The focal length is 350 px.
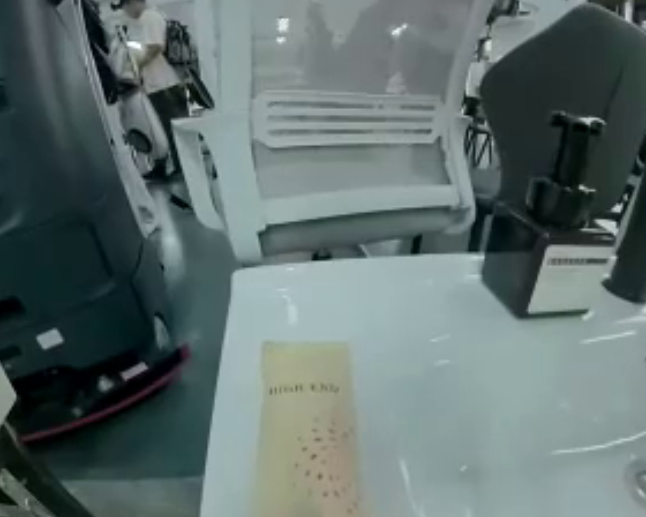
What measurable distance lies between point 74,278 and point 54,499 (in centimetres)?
48.2

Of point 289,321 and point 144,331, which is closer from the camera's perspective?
point 289,321

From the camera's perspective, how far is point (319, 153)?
0.575 metres

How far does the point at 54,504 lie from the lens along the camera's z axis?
20.3cm

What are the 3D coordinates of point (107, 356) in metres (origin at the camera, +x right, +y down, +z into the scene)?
(-0.466, 0.192, 0.654)

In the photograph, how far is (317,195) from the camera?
55.3 centimetres

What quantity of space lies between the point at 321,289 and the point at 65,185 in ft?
1.889

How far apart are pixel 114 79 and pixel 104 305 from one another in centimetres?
131.2

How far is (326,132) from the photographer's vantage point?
569 millimetres

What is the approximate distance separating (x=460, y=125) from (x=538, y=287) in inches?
21.86

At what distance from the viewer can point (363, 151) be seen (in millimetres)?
602

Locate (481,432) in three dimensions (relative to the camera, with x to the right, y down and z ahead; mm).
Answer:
(79, 82, 146)

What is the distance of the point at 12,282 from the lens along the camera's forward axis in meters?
0.524

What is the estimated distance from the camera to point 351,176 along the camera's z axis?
1.941 ft

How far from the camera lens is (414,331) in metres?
0.213

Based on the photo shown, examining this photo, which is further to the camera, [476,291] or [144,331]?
[144,331]

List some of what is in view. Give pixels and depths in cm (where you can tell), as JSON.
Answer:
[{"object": "tan toothbrush box", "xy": [314, 441]}, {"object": "table", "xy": [494, 351], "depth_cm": 19.6}]

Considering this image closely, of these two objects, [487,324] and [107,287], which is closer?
[487,324]
